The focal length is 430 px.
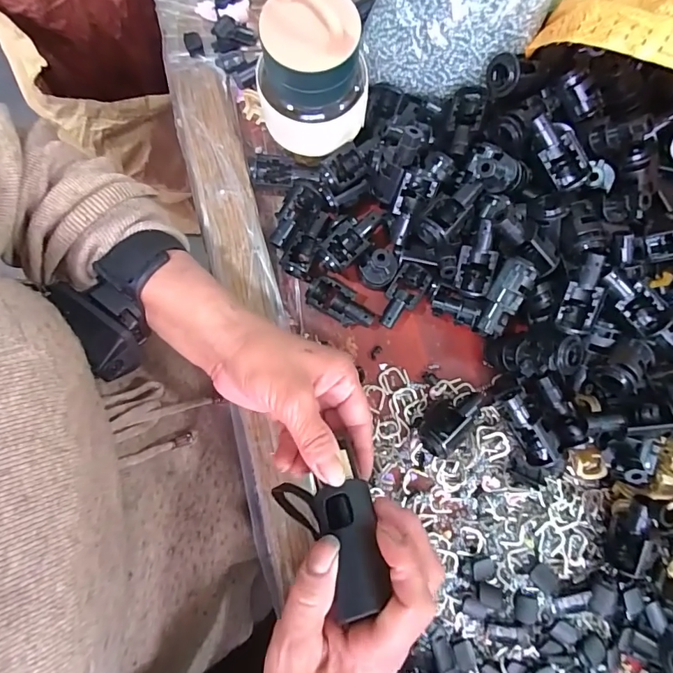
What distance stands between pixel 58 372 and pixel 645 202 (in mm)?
362

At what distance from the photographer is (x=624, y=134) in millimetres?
278

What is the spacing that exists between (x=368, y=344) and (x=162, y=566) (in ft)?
0.649

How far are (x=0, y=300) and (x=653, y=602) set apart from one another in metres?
0.433

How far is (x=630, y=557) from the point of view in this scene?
12.22 inches

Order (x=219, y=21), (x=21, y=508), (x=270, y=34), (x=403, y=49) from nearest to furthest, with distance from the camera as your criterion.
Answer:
(x=21, y=508)
(x=270, y=34)
(x=403, y=49)
(x=219, y=21)

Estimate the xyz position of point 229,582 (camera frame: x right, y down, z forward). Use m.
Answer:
(-0.080, 0.184, 0.339)

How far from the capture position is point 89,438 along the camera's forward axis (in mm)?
217

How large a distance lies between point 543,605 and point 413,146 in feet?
1.055

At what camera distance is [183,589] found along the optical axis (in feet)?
0.956

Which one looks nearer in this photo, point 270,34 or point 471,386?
point 270,34

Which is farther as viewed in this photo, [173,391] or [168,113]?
[168,113]

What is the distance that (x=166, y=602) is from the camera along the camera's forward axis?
280 millimetres

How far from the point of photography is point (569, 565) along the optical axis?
308 mm

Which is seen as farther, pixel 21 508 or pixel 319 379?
pixel 319 379

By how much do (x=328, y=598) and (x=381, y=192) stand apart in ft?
0.810

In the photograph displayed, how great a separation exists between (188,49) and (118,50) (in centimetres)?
45.6

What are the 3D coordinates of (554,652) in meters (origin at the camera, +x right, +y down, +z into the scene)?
(0.146, 0.209, 0.301)

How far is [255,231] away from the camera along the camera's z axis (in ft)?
1.061

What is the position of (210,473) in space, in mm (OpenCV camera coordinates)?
(-90, 97, 316)

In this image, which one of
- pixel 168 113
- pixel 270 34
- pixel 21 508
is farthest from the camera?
pixel 168 113

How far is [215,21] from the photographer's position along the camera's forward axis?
336mm

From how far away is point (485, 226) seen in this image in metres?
0.280
